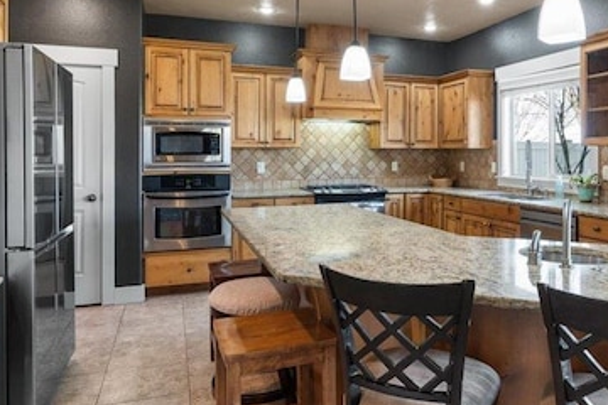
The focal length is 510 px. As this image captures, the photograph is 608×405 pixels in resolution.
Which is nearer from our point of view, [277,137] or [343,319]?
[343,319]

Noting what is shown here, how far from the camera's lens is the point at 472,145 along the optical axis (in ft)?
18.3

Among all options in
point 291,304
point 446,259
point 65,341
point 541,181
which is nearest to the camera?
point 446,259

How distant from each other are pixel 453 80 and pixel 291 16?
2.02 m

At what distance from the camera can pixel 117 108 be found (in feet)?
15.2

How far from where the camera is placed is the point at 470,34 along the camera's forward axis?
5.87 meters

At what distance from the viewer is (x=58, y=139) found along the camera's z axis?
2.93 meters

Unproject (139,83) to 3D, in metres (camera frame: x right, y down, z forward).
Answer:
(-1.42, -1.06, 4.66)

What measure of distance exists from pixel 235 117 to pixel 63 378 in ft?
9.58

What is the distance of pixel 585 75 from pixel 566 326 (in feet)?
11.1

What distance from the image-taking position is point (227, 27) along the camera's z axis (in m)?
5.56

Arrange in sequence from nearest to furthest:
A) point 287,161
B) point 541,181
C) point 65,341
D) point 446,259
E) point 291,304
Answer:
point 446,259 < point 291,304 < point 65,341 < point 541,181 < point 287,161

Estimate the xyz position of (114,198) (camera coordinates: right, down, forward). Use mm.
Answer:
(-1619, -57, 4724)

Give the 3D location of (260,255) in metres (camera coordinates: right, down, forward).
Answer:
(-0.16, 0.21, 2.14)

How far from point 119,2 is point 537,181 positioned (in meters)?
4.26

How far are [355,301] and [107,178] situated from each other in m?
3.78

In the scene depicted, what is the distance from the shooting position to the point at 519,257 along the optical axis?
1967 millimetres

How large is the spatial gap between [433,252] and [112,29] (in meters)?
3.73

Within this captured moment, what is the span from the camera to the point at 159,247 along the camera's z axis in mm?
4892

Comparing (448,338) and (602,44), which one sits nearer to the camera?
(448,338)

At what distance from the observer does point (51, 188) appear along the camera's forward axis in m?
2.81

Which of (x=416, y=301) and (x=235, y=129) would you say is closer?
(x=416, y=301)

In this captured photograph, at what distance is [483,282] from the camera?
1584mm
